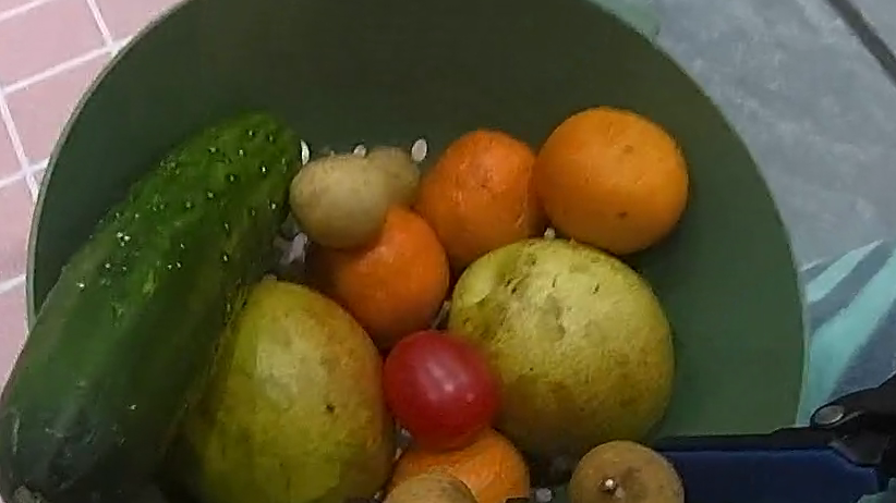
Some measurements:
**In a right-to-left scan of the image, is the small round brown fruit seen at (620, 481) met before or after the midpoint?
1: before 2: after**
1

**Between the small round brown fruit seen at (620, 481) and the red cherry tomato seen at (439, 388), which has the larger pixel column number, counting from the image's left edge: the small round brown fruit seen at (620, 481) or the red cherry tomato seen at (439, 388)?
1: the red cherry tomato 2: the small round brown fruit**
2

